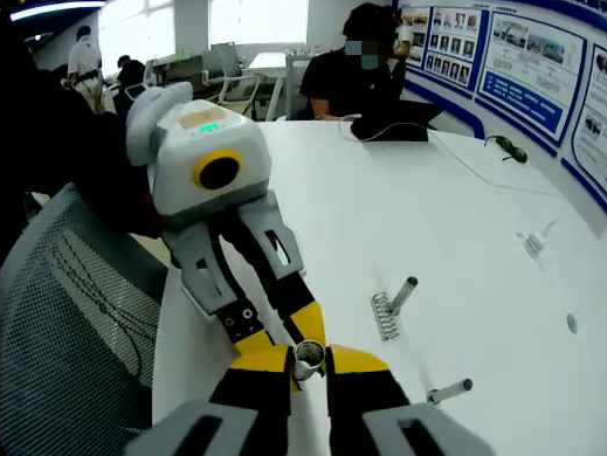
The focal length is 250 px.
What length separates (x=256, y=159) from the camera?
13.4 centimetres

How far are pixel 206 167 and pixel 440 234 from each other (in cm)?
34.1

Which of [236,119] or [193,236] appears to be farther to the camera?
[193,236]

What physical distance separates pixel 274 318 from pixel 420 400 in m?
0.17

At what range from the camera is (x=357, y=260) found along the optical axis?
294 millimetres

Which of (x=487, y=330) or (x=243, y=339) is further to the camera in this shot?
(x=487, y=330)

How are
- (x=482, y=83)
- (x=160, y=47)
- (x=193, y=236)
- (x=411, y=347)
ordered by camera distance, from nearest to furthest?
(x=193, y=236) < (x=411, y=347) < (x=482, y=83) < (x=160, y=47)

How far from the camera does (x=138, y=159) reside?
0.374 ft

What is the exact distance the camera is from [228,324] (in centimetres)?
13.5

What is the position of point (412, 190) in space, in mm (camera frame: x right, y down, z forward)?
(199, -70, 416)

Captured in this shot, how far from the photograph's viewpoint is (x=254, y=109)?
6.812ft

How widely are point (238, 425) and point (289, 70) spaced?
1291 millimetres

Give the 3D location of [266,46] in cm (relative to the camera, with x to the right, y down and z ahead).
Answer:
(-67.4, -314.9, 337.6)

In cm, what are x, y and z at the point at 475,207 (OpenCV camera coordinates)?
(33.3, -4.1, 39.2)

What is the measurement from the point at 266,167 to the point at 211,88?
4.17 m

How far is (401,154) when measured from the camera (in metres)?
0.52

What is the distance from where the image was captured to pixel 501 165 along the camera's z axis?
1.874ft

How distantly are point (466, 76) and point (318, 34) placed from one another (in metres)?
2.67

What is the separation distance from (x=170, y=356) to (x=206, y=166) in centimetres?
19.6

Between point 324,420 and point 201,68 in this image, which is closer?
point 324,420

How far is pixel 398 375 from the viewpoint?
0.19 m

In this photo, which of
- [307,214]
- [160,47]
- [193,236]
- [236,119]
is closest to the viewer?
[236,119]

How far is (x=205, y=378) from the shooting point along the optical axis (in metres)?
0.18
